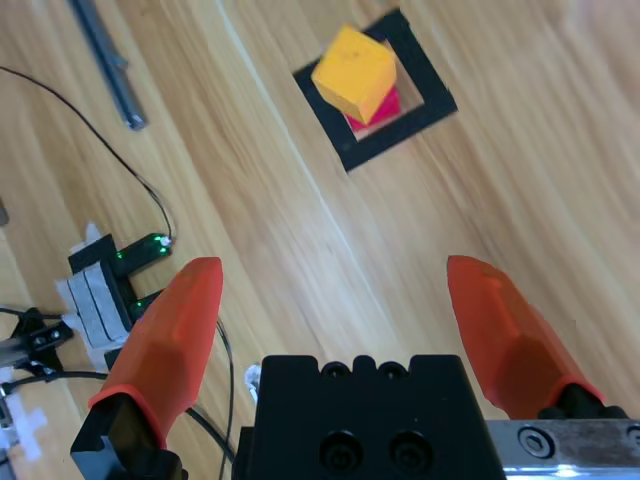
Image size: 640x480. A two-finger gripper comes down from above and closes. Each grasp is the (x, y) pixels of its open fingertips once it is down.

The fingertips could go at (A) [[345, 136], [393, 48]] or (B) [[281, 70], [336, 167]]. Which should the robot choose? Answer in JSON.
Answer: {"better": "A", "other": "slips"}

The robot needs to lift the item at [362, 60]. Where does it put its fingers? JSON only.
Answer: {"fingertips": [[332, 36], [390, 134]]}

